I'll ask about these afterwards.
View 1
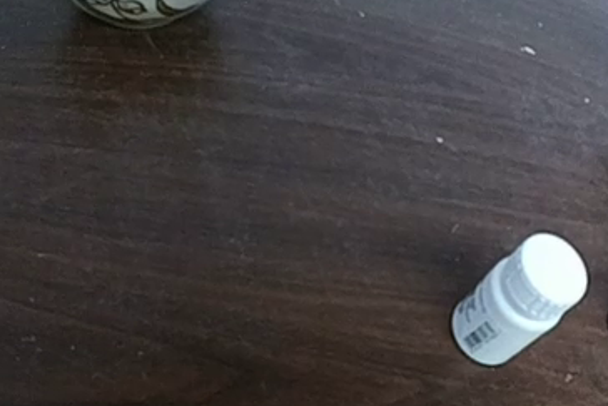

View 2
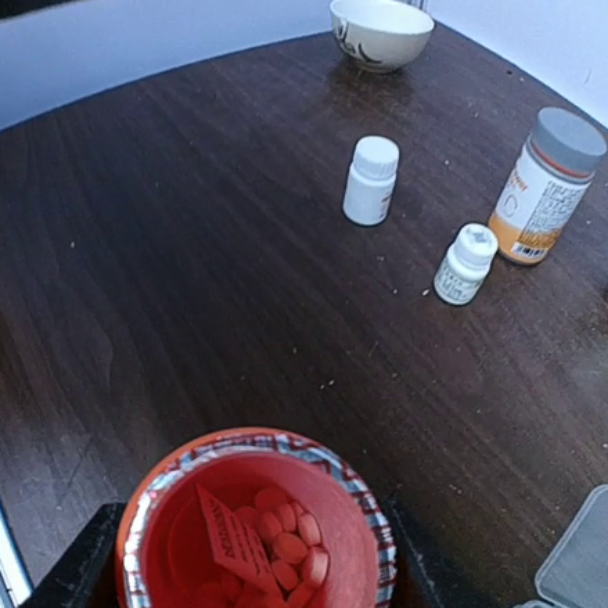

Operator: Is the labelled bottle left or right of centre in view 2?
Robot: right
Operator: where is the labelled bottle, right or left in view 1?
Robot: right
